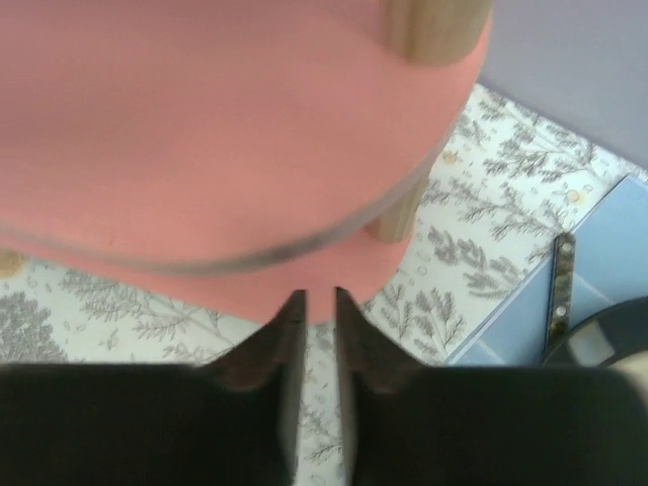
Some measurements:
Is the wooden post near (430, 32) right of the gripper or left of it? Right, judging by the image.
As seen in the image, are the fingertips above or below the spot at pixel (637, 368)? The fingertips appear above the spot at pixel (637, 368) in the image.
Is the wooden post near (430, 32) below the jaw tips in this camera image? No.
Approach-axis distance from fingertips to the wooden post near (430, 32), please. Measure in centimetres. Something like 2.3 cm.
